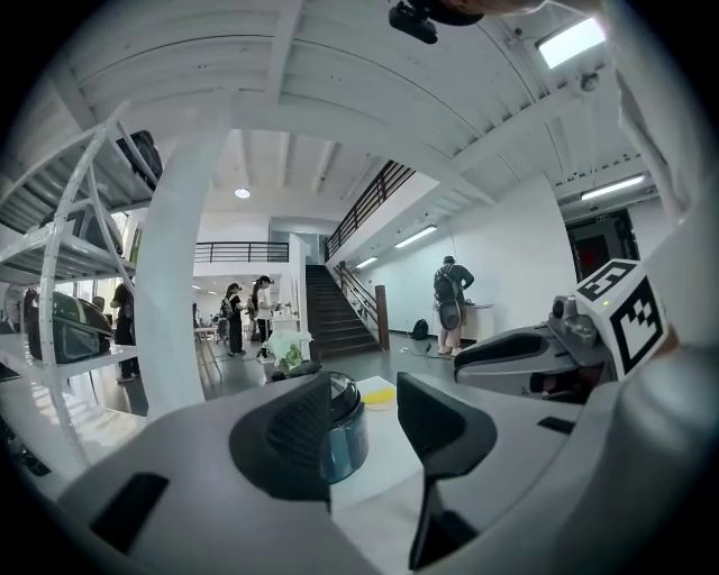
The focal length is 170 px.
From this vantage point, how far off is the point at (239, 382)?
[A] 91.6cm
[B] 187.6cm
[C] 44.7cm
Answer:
[B]
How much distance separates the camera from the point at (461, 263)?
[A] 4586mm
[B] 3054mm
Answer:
[B]
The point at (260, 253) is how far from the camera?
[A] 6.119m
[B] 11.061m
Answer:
[A]
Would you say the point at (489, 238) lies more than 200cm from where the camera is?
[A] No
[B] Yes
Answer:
[B]
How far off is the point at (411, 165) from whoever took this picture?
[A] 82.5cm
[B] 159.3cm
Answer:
[B]
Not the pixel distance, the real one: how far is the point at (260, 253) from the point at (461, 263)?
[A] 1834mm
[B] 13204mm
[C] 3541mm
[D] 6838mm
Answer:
[D]
